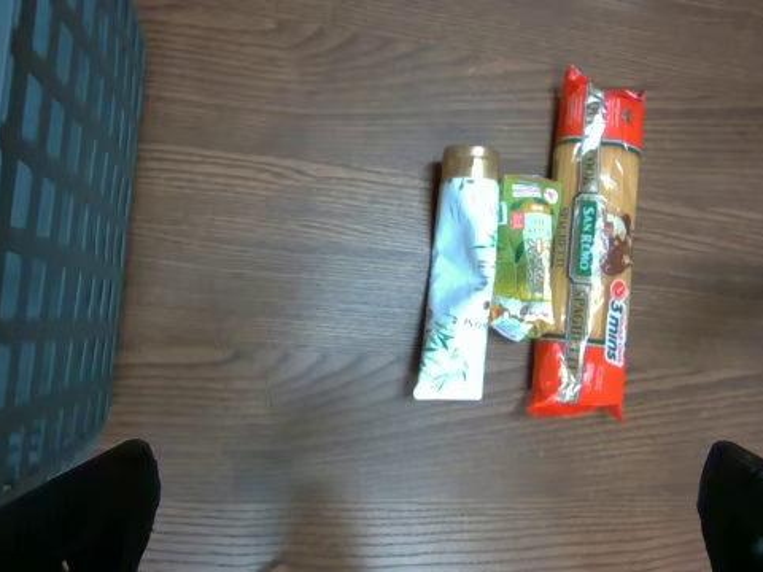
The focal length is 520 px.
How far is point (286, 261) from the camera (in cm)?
43.2
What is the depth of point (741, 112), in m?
0.542
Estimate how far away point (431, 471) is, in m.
0.444
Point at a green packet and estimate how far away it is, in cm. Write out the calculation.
Pixel: (522, 320)
Endpoints: (520, 341), (529, 176)
Span in pixels = √((529 - 520)² + (341 - 176)²) = 165 px
Actual span ≈ 14.0 cm
Depth = focal length × actual span / span in pixels = 520 × 14.0 / 165 = 44.1 cm
